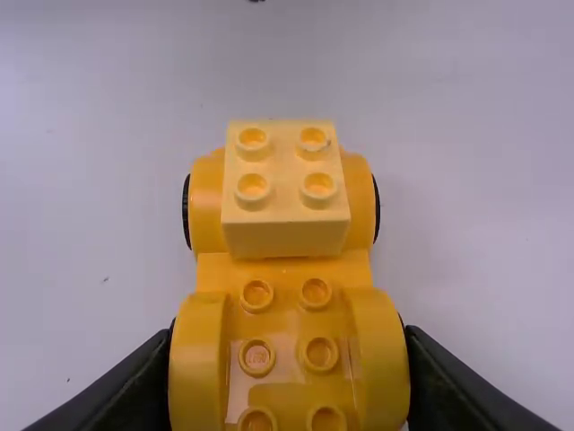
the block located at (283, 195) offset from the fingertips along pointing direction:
12 millimeters.
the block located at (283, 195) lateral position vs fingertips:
2 millimeters left.
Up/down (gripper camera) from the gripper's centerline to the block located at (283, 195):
Up.
